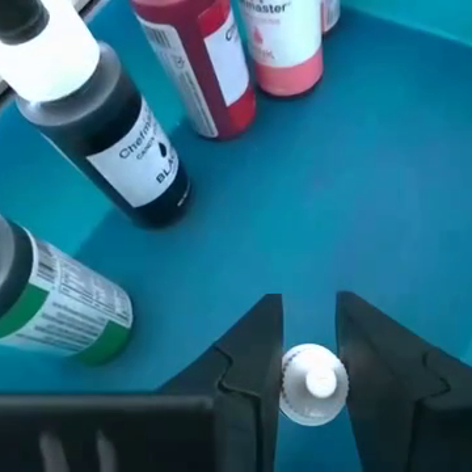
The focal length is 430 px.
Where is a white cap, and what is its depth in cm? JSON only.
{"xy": [316, 384], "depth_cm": 8.6}
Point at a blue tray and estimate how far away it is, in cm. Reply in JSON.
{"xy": [433, 189], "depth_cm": 18.6}
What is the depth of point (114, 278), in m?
0.19
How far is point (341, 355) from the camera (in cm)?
9.3
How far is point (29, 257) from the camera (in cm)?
11.9
